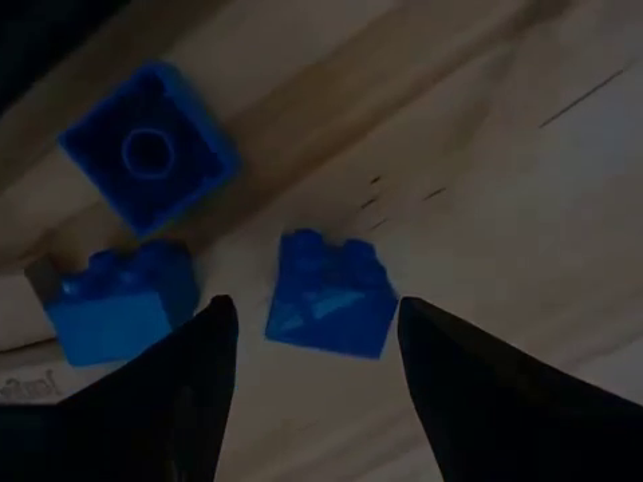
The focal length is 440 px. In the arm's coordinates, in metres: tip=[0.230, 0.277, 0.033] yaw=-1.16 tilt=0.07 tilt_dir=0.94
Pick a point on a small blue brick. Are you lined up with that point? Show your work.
Small blue brick: at (328, 293)
Where the gripper would land: (323, 317)
Error right in the picture: about 0.001 m
Error up in the picture: about 0.006 m
Picture right, in the arm's axes = (cos(yaw), sin(yaw)) = (cos(-1.16), sin(-1.16)) = (0.399, -0.917)
Picture up, in the arm's axes = (-sin(yaw), cos(yaw)) = (0.917, 0.399)
Move = error right * picture right + error up * picture up = 0.001 * (0.399, -0.917) + 0.006 * (0.917, 0.399) = (0.006, 0.001) m
Goal = tip + move = (0.230, 0.277) + (0.006, 0.001) = (0.236, 0.278) m
Distance to move = sqrt(0.006^2 + 0.001^2) = 0.006 m
Lined up (within 0.02 m)? 0.006 < 0.02, so yes
